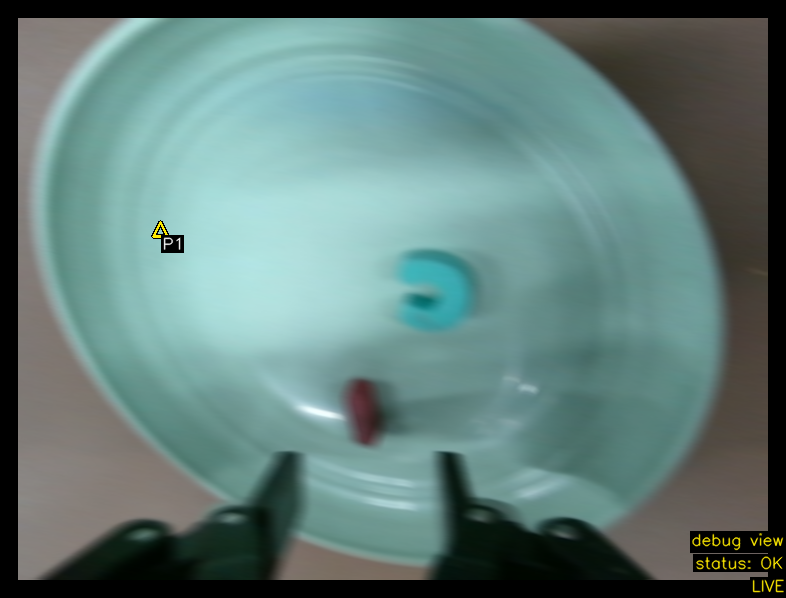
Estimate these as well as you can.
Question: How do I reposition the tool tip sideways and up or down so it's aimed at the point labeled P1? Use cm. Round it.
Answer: 6 cm left, 9 cm up

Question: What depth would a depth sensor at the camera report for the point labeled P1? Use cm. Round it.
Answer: 14 cm

